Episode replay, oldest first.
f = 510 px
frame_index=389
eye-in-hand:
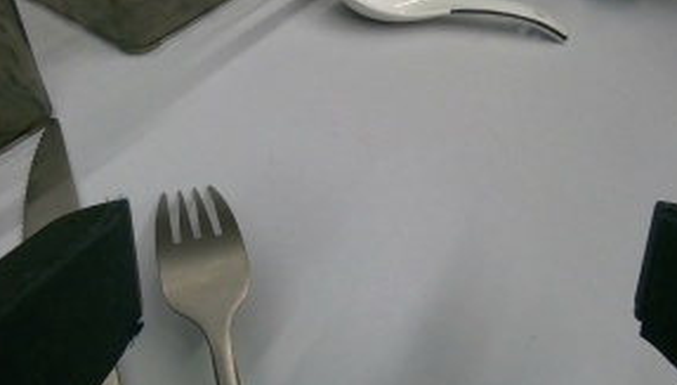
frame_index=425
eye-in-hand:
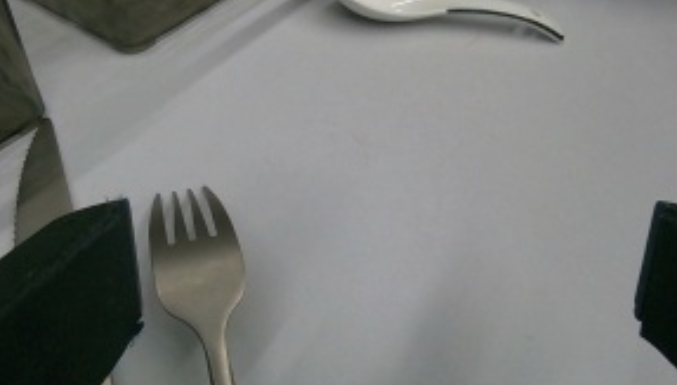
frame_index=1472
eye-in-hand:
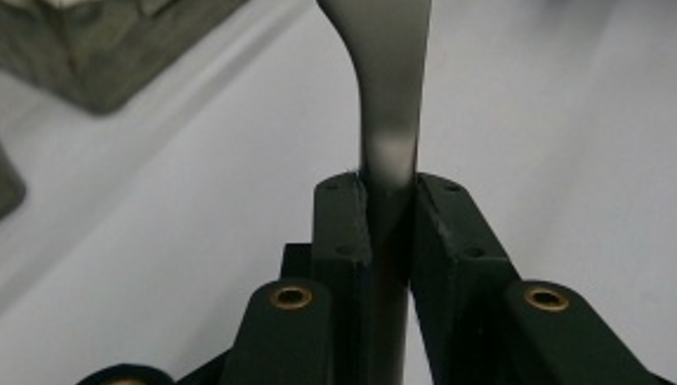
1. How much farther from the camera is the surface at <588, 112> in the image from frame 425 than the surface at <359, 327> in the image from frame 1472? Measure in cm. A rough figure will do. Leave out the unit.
16
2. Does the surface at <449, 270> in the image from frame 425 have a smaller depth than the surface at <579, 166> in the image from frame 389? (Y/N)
Y
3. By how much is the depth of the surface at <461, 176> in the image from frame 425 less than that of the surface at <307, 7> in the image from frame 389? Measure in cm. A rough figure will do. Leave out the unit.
7
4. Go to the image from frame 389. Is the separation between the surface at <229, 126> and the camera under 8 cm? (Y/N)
N
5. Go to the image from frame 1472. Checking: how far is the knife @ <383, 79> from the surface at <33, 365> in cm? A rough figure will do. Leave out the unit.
15
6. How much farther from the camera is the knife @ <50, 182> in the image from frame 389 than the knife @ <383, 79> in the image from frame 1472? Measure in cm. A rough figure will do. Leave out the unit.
8
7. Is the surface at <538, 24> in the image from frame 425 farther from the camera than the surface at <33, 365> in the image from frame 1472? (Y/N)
Y
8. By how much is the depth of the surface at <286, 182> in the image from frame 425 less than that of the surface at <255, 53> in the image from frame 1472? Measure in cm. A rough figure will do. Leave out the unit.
8
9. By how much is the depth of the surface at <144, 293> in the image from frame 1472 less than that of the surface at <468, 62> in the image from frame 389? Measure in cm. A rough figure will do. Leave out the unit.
7
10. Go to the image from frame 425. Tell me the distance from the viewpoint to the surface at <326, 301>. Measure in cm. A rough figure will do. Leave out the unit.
16
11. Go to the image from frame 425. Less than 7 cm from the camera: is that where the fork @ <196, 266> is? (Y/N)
N
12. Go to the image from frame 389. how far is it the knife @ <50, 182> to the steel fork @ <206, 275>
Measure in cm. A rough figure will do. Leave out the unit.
8
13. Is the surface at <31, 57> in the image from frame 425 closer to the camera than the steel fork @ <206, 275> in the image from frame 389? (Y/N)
N
